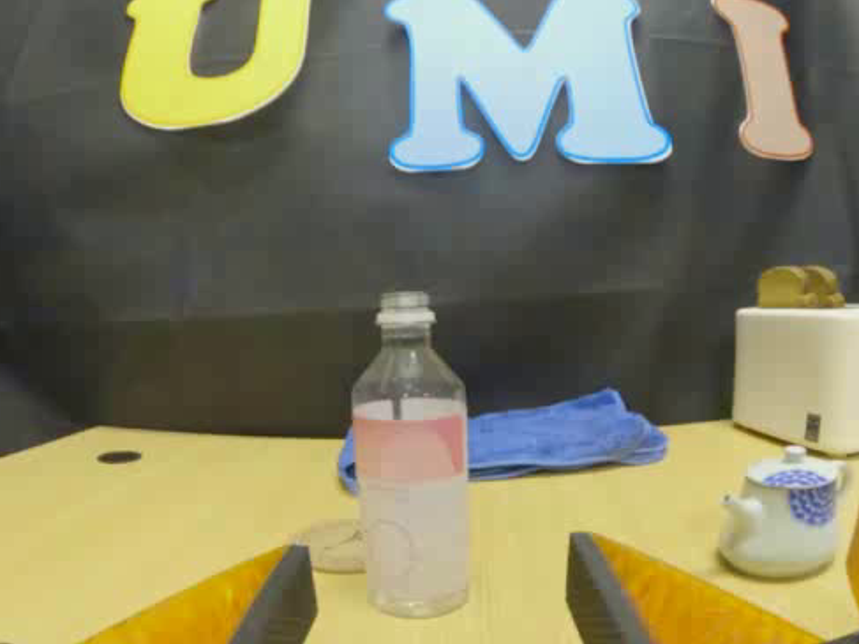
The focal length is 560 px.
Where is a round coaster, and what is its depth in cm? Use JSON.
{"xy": [332, 537], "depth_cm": 42.2}
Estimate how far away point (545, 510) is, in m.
0.468
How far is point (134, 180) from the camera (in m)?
0.739
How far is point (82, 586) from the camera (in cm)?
30.4
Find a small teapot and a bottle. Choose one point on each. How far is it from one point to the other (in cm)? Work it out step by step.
Small teapot: pixel (780, 537), depth ≈ 26.1 cm
Bottle: pixel (411, 413), depth ≈ 29.1 cm
Offset across the image ≈ 23.9 cm
Depth offset = 29.1 − 26.1 = 3.0 cm
Straight-line distance = √(offset across the image² + depth offset²) = √(23.9² + 3.0²) = 24.1 cm
